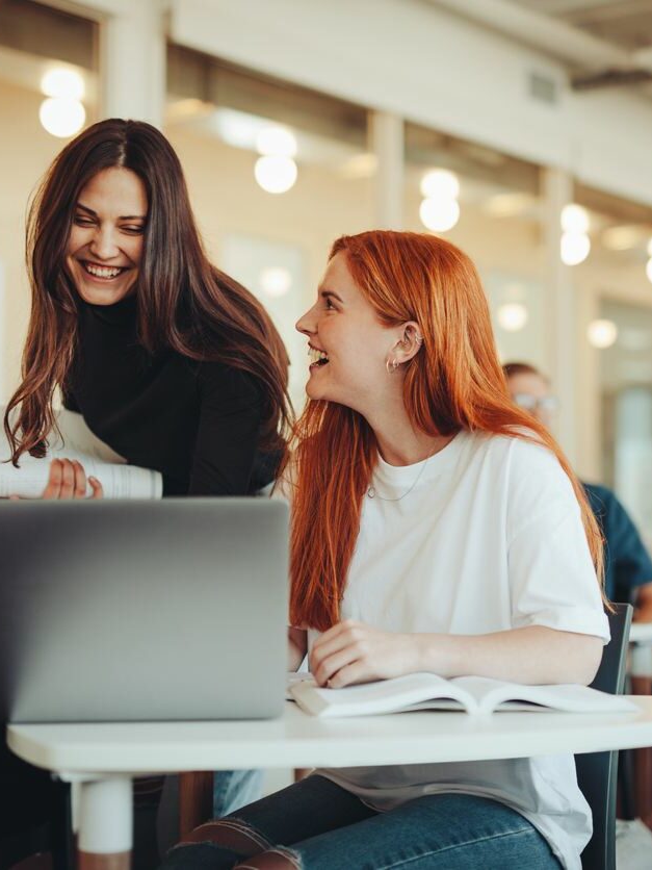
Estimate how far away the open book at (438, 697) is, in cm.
144.1
